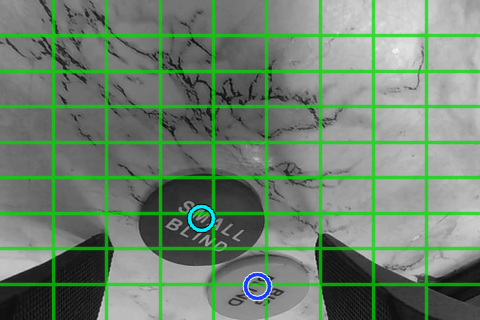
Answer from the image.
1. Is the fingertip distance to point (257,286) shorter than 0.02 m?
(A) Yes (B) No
B
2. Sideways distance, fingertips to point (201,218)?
Left 0.003 m.
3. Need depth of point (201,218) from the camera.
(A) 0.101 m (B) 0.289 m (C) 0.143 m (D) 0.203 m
C
